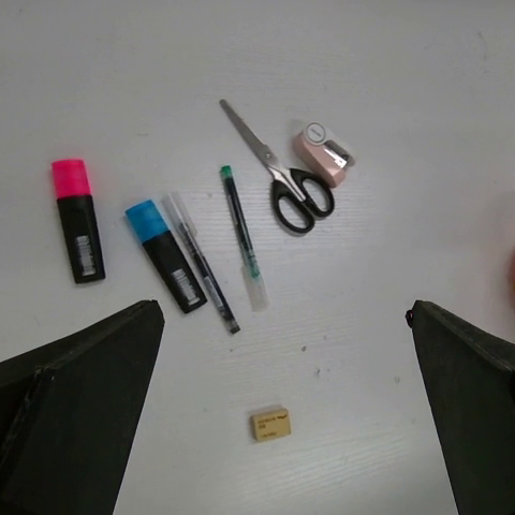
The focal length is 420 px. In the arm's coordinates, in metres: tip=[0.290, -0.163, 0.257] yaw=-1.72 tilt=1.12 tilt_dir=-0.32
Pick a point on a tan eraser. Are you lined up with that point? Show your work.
Tan eraser: pixel (271, 424)
Where the gripper would land if lowered straight down: (205, 333)
Error right in the image ≈ 0.061 m
Error up in the image ≈ -0.081 m
Image right, in the arm's axes = (cos(yaw), sin(yaw)) = (cos(-1.72), sin(-1.72)) = (-0.149, -0.989)
Image up, in the arm's axes = (-sin(yaw), cos(yaw)) = (0.989, -0.149)
Move = error right × image right + error up × image up = 0.061 × (-0.149, -0.989) + (-0.081) × (0.989, -0.149) = (-0.089, -0.048) m
Target = tip + move = (0.290, -0.163) + (-0.089, -0.048) = (0.201, -0.211) m
Distance to move = √((-0.089)² + (-0.048)²) = 0.101 m
Lined up (within 0.02 m)? 0.101 ≥ 0.02, so no
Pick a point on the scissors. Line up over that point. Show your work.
Scissors: pixel (289, 179)
Where the gripper would land if lowered straight down: (205, 333)
Error right in the image ≈ 0.076 m
Error up in the image ≈ 0.153 m
Image right, in the arm's axes = (cos(yaw), sin(yaw)) = (cos(-1.72), sin(-1.72)) = (-0.149, -0.989)
Image up, in the arm's axes = (-sin(yaw), cos(yaw)) = (0.989, -0.149)
Move = error right × image right + error up × image up = 0.076 × (-0.149, -0.989) + 0.153 × (0.989, -0.149) = (0.140, -0.098) m
Target = tip + move = (0.290, -0.163) + (0.140, -0.098) = (0.430, -0.261) m
Distance to move = √(0.140² + (-0.098)²) = 0.171 m
Already lined up (within 0.02 m)? 0.171 ≥ 0.02, so no
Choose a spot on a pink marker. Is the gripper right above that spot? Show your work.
Pink marker: pixel (71, 185)
Where the gripper would land if lowered straight down: (205, 333)
Error right in the image ≈ -0.117 m
Error up in the image ≈ 0.120 m
Image right, in the arm's axes = (cos(yaw), sin(yaw)) = (cos(-1.72), sin(-1.72)) = (-0.149, -0.989)
Image up, in the arm's axes = (-sin(yaw), cos(yaw)) = (0.989, -0.149)
Move = error right × image right + error up × image up = -0.117 × (-0.149, -0.989) + 0.120 × (0.989, -0.149) = (0.136, 0.098) m
Target = tip + move = (0.290, -0.163) + (0.136, 0.098) = (0.426, -0.065) m
Distance to move = √(0.136² + 0.098²) = 0.168 m
Lined up (within 0.02 m)? 0.168 ≥ 0.02, so no
